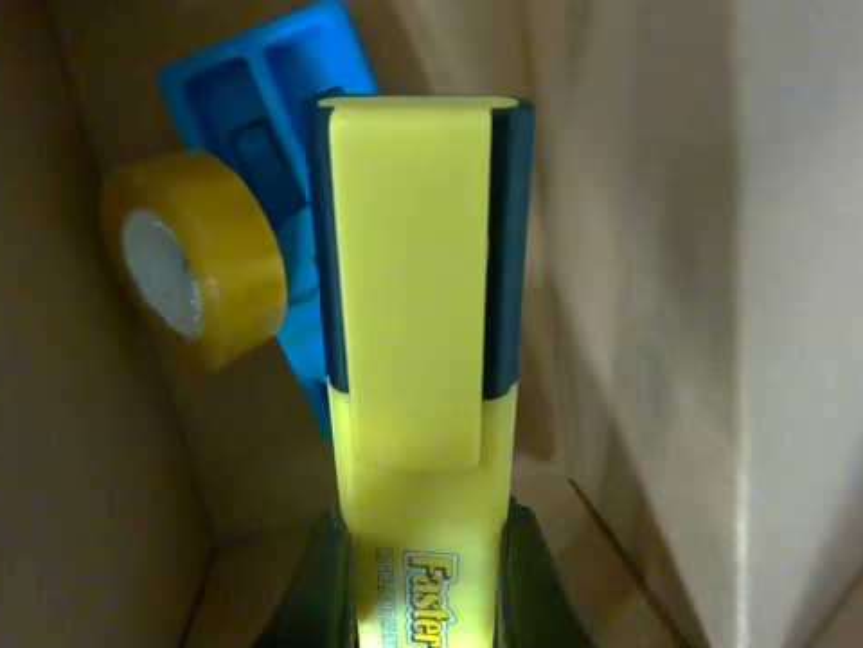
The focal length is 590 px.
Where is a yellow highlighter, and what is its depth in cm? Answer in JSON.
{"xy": [412, 308], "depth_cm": 6.9}
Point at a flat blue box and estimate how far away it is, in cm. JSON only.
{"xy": [249, 90], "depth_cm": 15.4}
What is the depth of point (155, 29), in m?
0.16
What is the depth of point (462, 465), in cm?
7.6
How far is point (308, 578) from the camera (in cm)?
6.8
